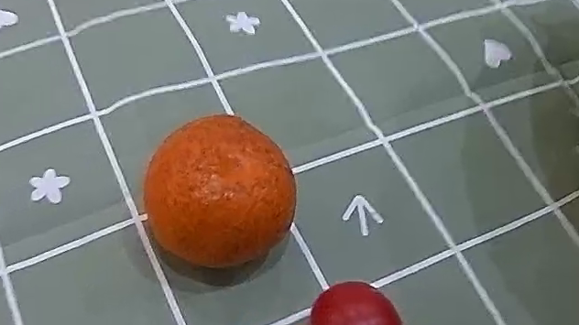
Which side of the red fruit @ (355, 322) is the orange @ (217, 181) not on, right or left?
Right
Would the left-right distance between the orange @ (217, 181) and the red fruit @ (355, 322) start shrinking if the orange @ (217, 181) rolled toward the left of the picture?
No
